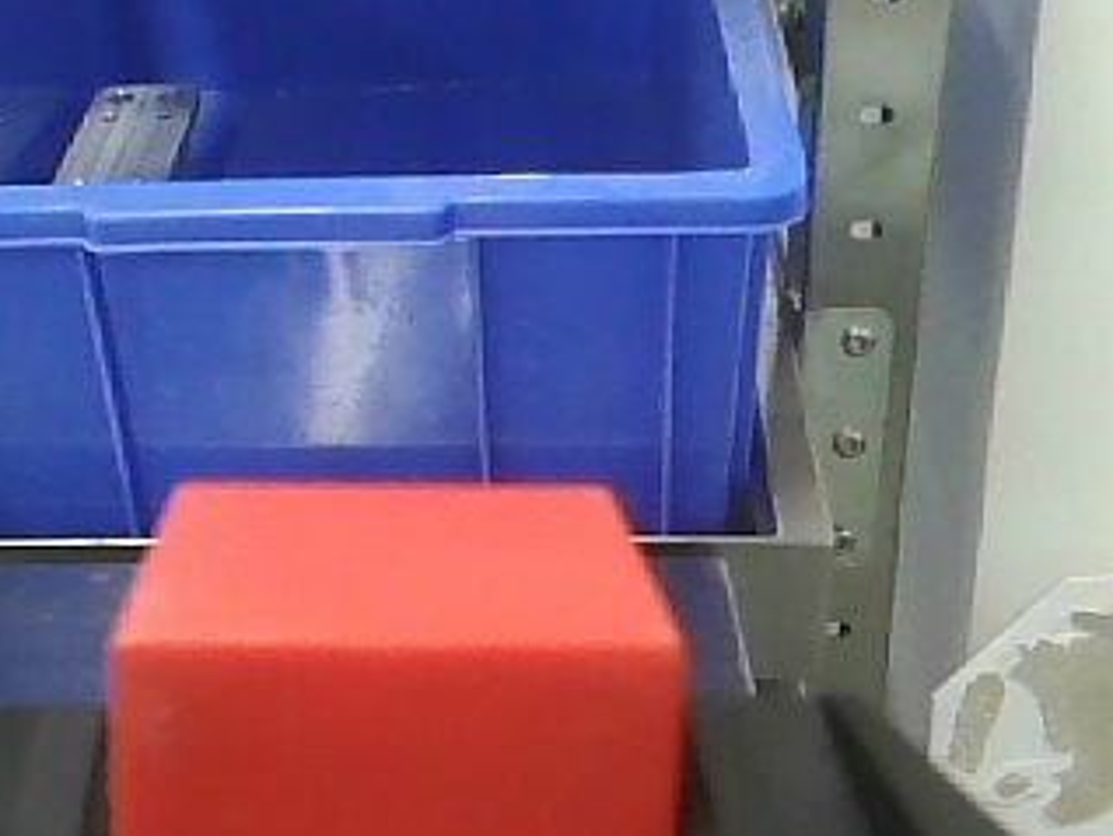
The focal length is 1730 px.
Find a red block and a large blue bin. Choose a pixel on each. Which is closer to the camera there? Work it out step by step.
Red block: at (400, 697), depth ≈ 9.5 cm
Large blue bin: at (477, 201), depth ≈ 55.7 cm
Depths: 9.5 < 55.7
Closer to the camera: red block
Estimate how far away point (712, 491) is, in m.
0.639
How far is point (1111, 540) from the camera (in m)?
0.870
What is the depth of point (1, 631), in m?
0.598
